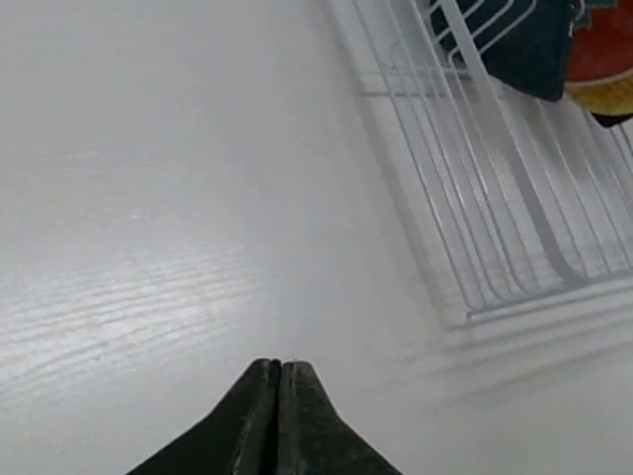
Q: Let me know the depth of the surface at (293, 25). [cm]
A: 53.6 centimeters
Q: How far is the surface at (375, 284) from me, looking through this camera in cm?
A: 46.8 centimeters
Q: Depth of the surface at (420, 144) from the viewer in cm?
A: 55.1 centimeters
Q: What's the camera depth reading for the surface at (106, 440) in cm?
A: 33.8 centimeters
